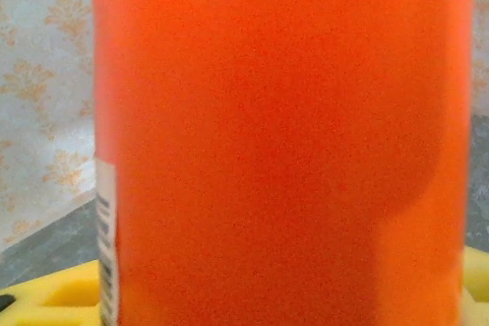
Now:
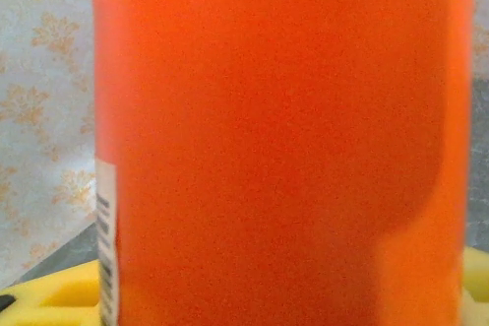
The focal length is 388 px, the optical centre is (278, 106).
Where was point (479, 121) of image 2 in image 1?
[471, 156]
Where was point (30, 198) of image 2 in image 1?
[21, 174]
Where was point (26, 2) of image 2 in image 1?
out of view
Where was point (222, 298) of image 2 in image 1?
moved
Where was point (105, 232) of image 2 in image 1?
on the gripper
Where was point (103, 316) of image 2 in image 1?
on the gripper
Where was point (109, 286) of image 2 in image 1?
on the gripper
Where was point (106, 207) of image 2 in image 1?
on the gripper
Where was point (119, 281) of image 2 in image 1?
on the gripper
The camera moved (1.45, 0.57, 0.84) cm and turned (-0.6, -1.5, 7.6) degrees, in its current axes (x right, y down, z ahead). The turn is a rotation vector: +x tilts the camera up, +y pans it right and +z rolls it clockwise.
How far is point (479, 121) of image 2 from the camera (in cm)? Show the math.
Match in image 1: (471, 156)
Lens distortion: small
Without the rotation = (471, 156) rotated by (0.6, 1.5, -7.6) degrees = (488, 126)
Shift in x = 488 - 479 = 9 px, too small to triangulate
Estimated depth ≈ 46.3 cm
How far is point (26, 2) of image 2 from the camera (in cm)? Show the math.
Match in image 1: out of view, so can't triangulate
Estimated depth ≈ 45.3 cm
